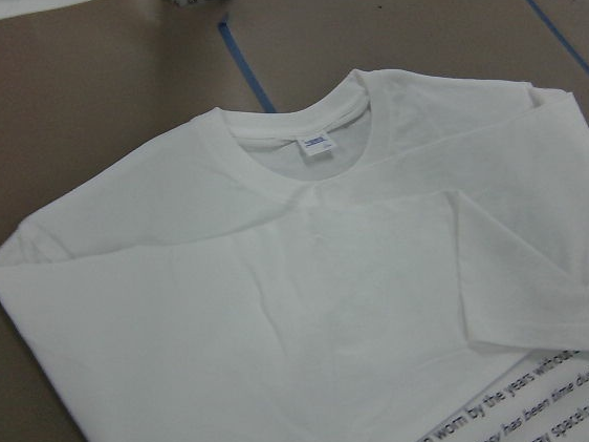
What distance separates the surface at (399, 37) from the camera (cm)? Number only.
52.4

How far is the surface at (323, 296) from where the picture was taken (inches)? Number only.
14.8

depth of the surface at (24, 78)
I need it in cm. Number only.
39.9

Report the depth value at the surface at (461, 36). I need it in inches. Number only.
21.6

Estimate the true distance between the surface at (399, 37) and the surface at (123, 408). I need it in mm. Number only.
443

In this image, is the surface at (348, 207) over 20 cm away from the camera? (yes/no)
Yes

